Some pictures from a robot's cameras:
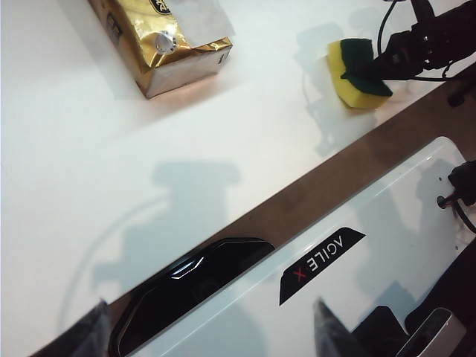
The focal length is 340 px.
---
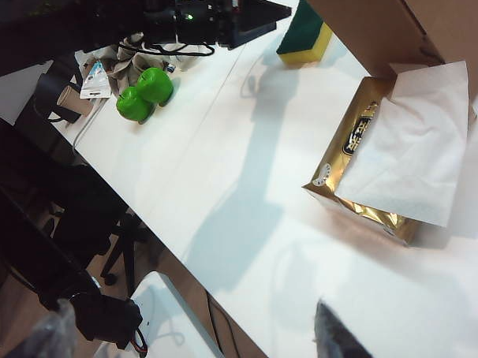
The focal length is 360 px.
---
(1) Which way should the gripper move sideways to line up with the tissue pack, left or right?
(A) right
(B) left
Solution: A
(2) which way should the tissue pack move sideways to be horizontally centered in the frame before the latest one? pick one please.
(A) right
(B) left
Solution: A
